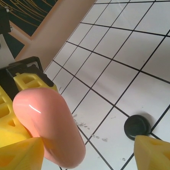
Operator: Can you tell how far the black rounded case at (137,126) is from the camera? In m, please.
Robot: 0.276 metres
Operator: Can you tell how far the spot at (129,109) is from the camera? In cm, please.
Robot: 31.9 centimetres
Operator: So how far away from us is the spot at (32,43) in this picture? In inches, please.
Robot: 25.6 inches
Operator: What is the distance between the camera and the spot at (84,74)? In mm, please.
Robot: 472 millimetres
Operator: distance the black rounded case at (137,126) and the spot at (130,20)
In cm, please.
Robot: 32.1 centimetres
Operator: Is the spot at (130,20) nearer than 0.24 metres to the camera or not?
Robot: no
